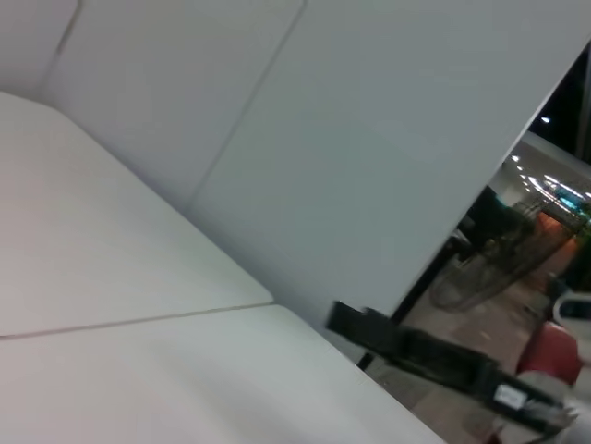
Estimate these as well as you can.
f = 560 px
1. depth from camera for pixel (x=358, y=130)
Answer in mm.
794 mm.
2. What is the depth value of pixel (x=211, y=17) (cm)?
87.2 cm.
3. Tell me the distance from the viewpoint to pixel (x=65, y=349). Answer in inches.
17.5 in.
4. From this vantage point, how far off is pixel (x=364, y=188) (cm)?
79.4 cm.
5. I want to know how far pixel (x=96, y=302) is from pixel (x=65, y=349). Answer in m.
0.091 m.
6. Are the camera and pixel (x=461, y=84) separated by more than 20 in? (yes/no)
Yes.
